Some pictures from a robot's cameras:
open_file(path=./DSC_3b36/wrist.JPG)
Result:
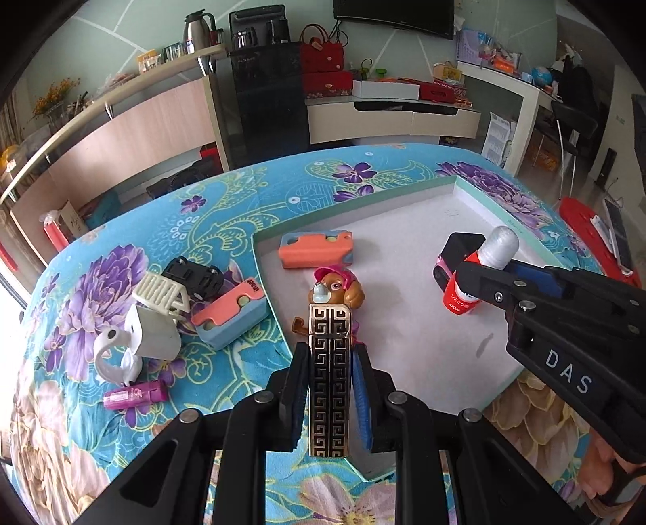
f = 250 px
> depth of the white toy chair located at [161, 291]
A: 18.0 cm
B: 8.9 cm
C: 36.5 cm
A
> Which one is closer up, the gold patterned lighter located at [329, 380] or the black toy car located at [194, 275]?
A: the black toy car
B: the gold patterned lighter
B
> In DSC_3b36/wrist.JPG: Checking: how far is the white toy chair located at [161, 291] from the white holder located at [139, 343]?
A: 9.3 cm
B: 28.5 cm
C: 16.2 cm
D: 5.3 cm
D
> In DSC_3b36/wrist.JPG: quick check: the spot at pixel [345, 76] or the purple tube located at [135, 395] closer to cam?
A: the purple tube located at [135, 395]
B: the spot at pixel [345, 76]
A
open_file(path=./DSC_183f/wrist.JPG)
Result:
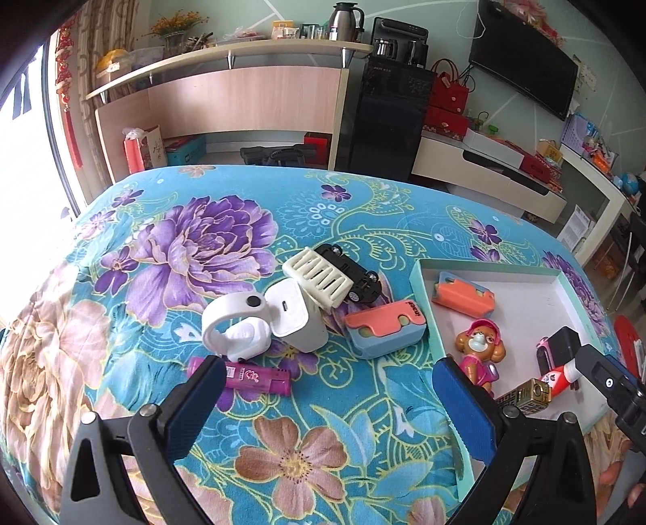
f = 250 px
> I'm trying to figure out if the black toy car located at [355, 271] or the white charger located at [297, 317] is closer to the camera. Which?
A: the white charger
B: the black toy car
A
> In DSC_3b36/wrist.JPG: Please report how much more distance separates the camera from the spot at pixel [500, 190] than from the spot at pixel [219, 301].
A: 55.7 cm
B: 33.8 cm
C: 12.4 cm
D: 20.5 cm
C
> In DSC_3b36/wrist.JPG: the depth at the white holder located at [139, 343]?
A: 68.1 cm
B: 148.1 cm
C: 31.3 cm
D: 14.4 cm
D
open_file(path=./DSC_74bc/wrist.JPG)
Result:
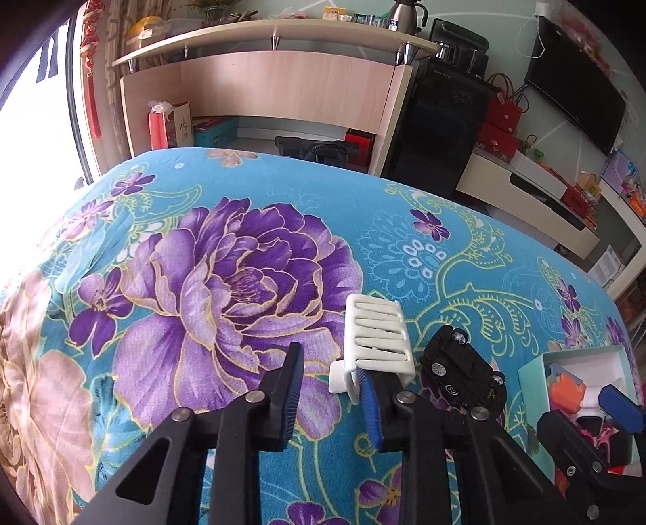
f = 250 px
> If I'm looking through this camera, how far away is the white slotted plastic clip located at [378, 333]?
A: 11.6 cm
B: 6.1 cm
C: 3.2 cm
A
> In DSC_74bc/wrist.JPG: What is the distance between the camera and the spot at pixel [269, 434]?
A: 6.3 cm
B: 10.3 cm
A
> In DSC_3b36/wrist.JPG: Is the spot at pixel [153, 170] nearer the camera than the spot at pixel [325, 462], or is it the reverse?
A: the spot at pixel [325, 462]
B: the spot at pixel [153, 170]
A
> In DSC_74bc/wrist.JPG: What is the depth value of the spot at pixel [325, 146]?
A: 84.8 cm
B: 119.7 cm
A
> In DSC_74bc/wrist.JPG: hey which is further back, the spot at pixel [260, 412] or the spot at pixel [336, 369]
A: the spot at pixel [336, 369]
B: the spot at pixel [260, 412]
A
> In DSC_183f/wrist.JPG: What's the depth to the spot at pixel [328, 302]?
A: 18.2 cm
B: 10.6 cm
A
